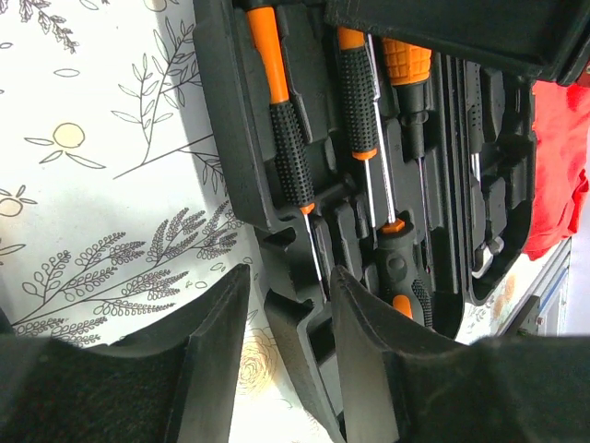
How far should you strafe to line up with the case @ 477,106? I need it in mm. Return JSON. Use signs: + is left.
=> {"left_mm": -134}
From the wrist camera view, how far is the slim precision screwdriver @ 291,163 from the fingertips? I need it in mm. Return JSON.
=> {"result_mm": 44}
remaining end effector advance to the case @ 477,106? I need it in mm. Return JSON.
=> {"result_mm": 147}
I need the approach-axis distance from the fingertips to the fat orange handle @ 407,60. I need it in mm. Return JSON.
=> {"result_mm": 98}
